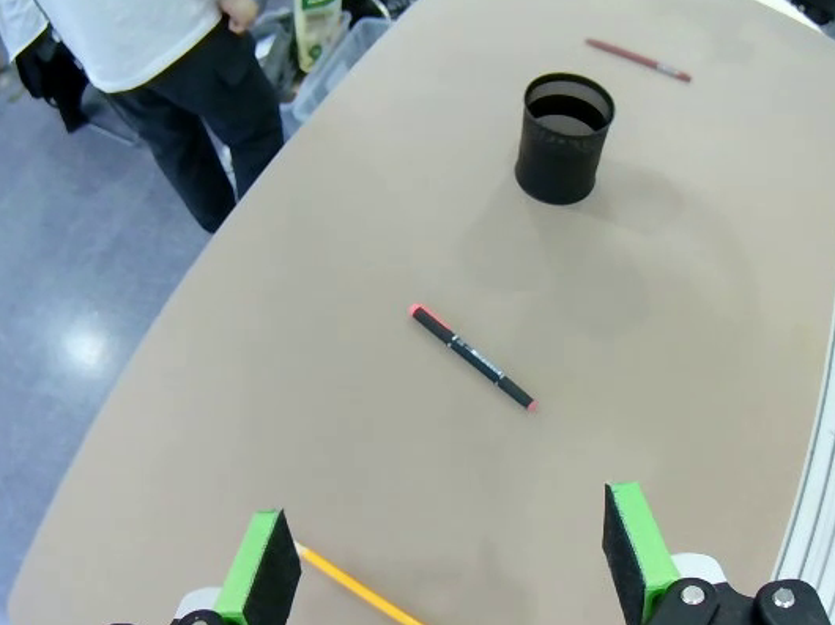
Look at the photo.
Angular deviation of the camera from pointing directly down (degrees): 26
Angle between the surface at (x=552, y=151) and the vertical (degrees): 1
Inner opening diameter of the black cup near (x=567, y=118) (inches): 3
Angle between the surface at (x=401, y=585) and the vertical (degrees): 90
